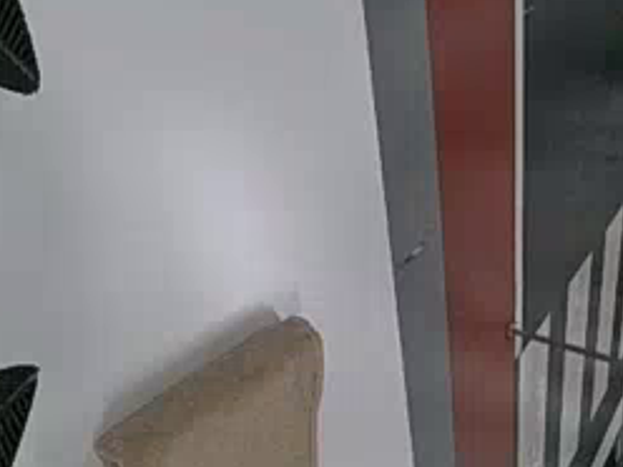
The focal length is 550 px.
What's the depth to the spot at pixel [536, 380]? 4.17 metres
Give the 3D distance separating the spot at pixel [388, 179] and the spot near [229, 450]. 1.77 metres
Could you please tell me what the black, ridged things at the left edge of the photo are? Probably the gripper's fingertips
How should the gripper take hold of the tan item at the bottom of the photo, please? Gently, by its edge or corner
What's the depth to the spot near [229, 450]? 0.40 metres
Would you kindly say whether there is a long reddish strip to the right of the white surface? Yes, there is.
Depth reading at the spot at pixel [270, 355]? 0.42 metres
